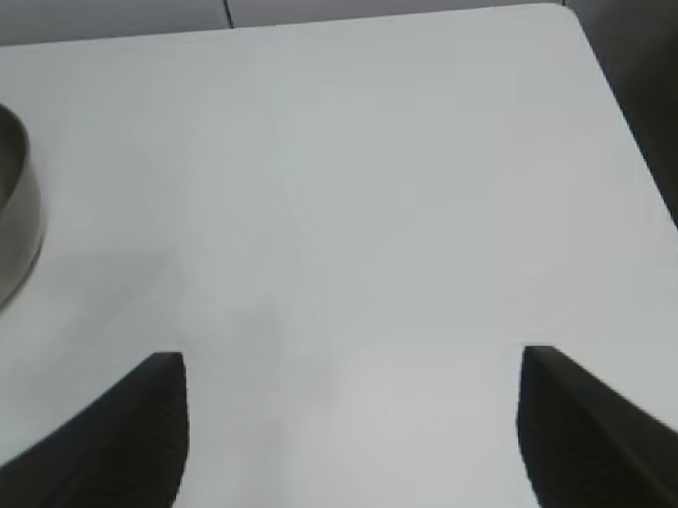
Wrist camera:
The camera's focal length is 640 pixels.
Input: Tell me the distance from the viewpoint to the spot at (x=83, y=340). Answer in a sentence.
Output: The distance between the lens and the spot at (x=83, y=340) is 370 mm.
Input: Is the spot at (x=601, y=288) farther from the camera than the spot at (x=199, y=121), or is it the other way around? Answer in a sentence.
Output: Between the spot at (x=601, y=288) and the spot at (x=199, y=121), the more distant from the lens is the spot at (x=199, y=121).
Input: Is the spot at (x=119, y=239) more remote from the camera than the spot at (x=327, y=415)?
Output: Yep
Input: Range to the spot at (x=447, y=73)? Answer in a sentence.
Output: The spot at (x=447, y=73) is at a depth of 531 mm.
